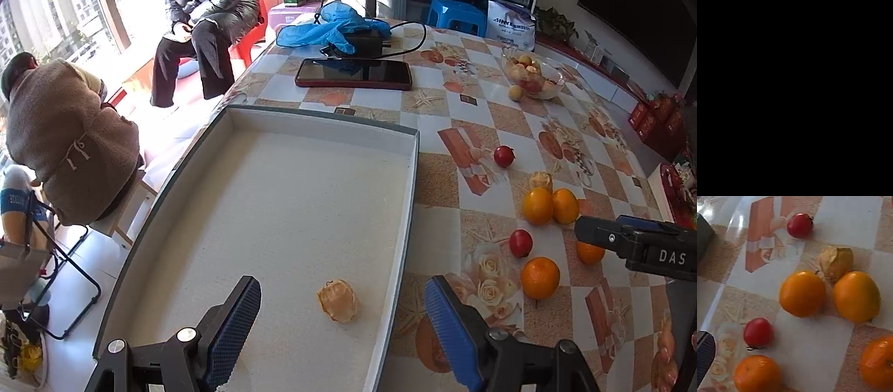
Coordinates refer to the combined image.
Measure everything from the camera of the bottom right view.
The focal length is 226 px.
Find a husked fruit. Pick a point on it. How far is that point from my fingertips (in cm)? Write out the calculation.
Where the fingertips would meet: at (807, 333), depth ≈ 12.9 cm
Husked fruit: at (836, 261), depth ≈ 17.0 cm
Ahead = object depth - fingertip depth = 17.0 - 12.9 = 4.1 cm
Right of the fingertips ≈ 2.2 cm
Down from the fingertips ≈ -4.4 cm
Straight-line distance = sqrt(ahead^2 + right^2 + down^2) = sqrt(4.1^2 + 2.2^2 + (-4.4)^2) = 6.4 cm
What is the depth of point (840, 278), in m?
0.174
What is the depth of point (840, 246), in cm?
20.2
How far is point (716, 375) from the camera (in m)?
0.172
